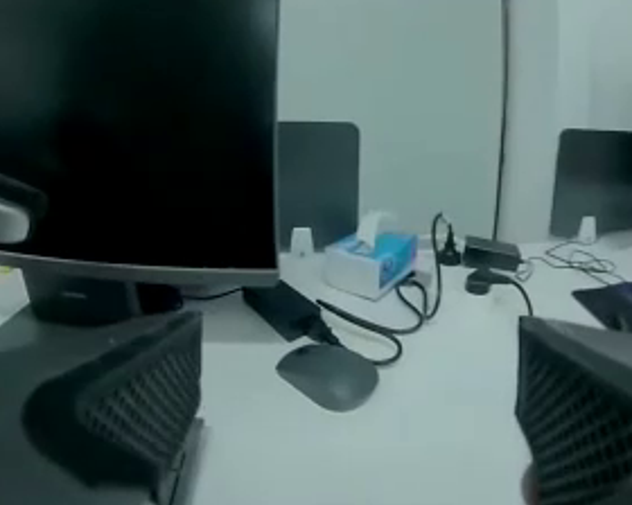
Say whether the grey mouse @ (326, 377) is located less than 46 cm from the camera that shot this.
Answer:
Yes
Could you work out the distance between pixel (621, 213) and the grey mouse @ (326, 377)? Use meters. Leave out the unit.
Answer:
0.785
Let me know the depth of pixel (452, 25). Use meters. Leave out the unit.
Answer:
0.725
